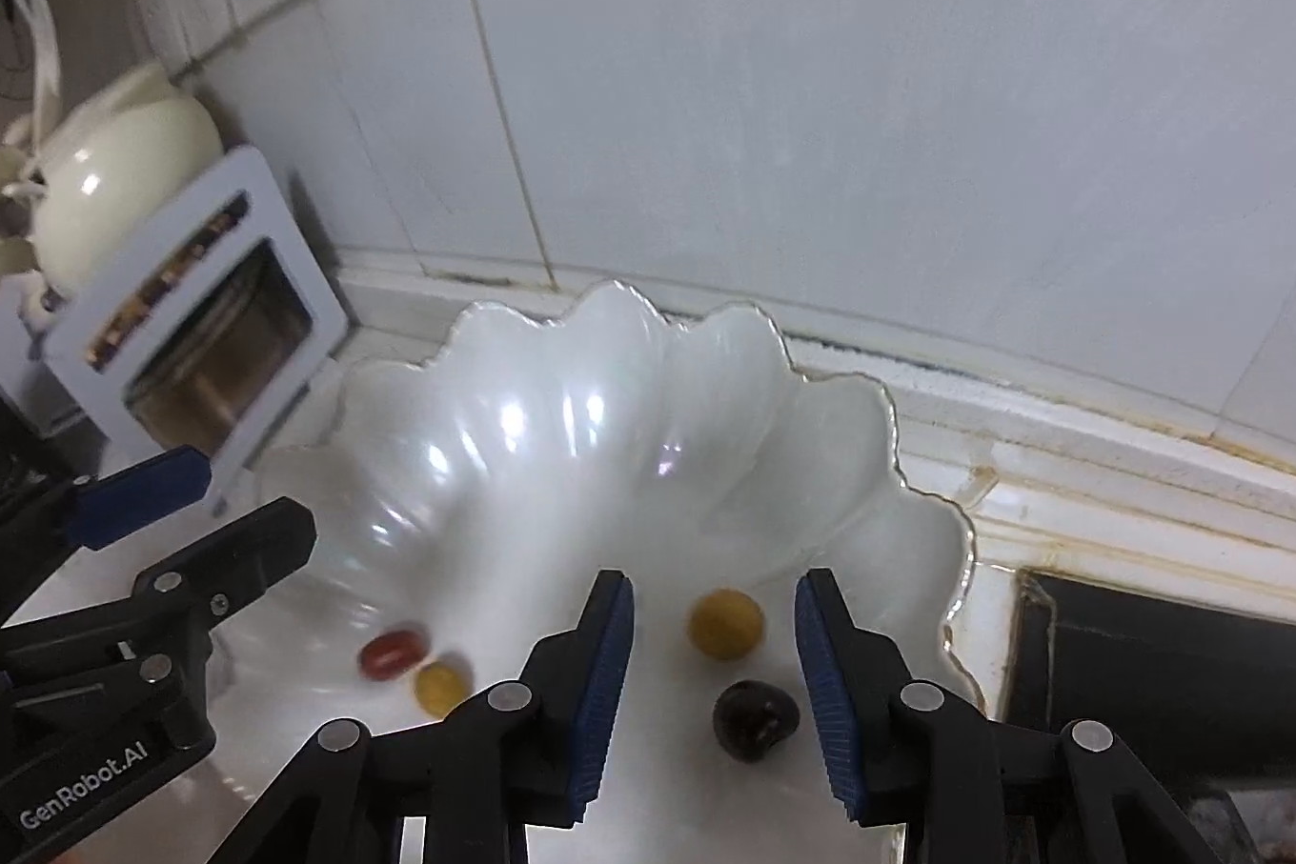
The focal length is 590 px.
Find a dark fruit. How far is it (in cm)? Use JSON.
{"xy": [755, 715], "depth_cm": 17.6}
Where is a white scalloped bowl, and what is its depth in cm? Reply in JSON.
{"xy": [475, 484], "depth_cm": 25.5}
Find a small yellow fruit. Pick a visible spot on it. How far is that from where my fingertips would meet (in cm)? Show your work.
Where the fingertips would meet: at (718, 588), depth ≈ 12.9 cm
Small yellow fruit: at (723, 621), depth ≈ 20.0 cm
Ahead = object depth - fingertip depth = 20.0 - 12.9 = 7.1 cm
Right of the fingertips ≈ 0.2 cm
Down from the fingertips ≈ 3.2 cm
Straight-line distance = sqrt(ahead^2 + right^2 + down^2) = sqrt(7.1^2 + 0.2^2 + 3.2^2) = 7.8 cm
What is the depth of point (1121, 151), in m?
0.142
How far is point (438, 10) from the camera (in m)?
0.184
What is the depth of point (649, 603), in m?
0.228
